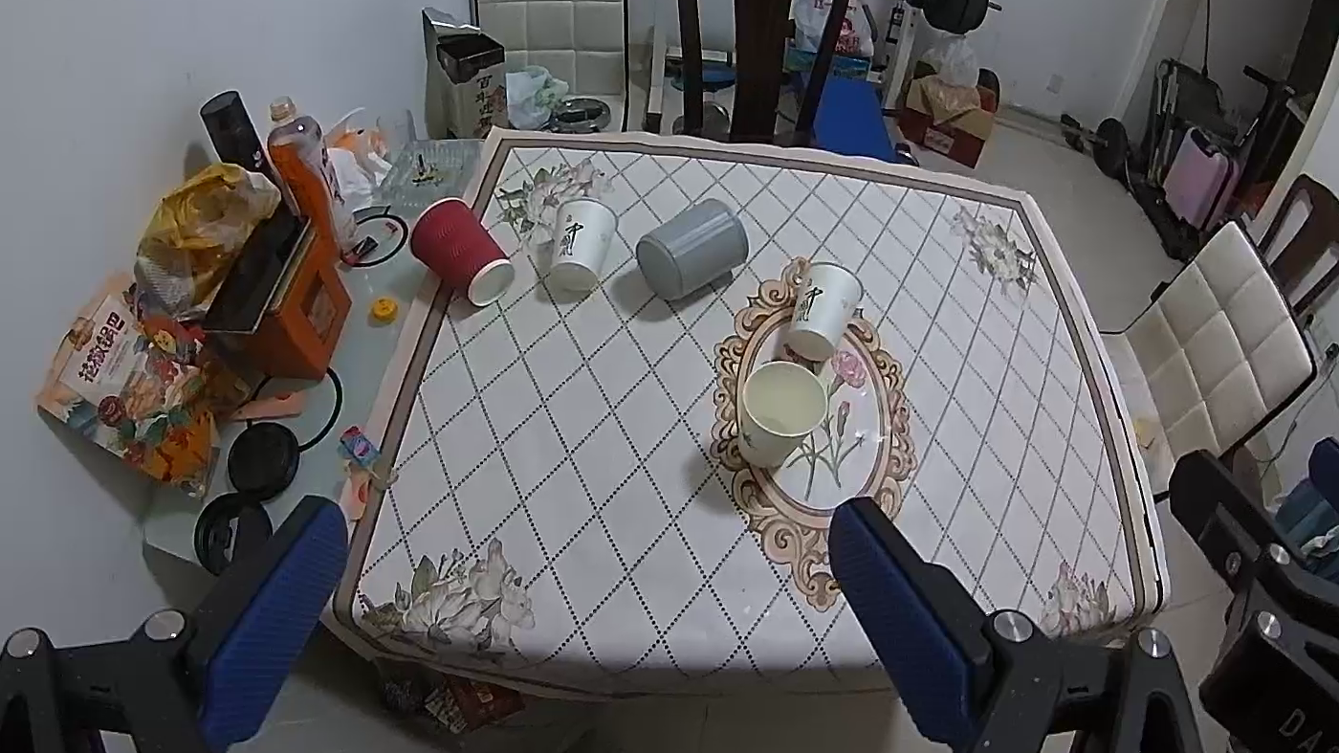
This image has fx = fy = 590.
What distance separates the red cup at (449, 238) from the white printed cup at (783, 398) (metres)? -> About 0.389m
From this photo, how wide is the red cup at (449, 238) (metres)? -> About 0.074m
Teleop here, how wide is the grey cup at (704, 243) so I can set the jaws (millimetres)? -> About 79mm
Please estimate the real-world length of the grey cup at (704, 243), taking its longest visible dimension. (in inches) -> About 4.8in
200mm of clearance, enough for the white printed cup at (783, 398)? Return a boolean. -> True
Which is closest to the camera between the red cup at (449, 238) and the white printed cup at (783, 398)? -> The white printed cup
